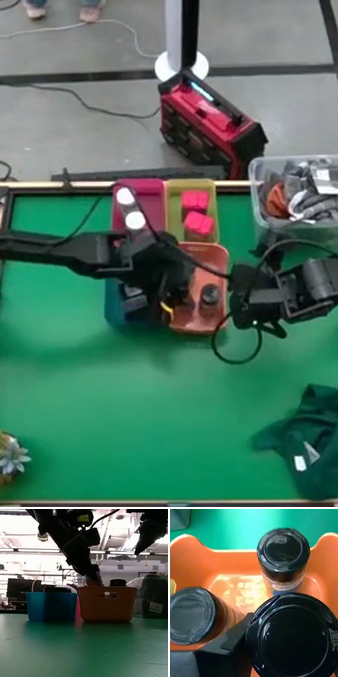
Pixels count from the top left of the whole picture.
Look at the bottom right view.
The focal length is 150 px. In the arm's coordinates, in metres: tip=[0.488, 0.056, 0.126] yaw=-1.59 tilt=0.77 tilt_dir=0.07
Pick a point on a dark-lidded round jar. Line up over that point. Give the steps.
Dark-lidded round jar: at (292, 641)
Spot straight below the gripper: (287, 620)
Gap right in the image ≈ 0.001 m
Gap up in the image ≈ -0.019 m
Image right, in the arm's axes = (cos(yaw), sin(yaw)) = (cos(-1.59), sin(-1.59)) = (-0.019, -1.000)
Image up, in the arm's axes = (-sin(yaw), cos(yaw)) = (1.000, -0.019)
Move = gap right · image right + gap up · image up = 0.001 · (-0.019, -1.000) + (-0.019) · (1.000, -0.019) = (-0.019, -0.001) m
Target = tip + move = (0.488, 0.056) + (-0.019, -0.001) = (0.469, 0.055) m
Distance to move = √((-0.019)² + (-0.001)²) = 0.019 m
Lined up before moving (within 0.02 m)? 0.019 < 0.02, so yes
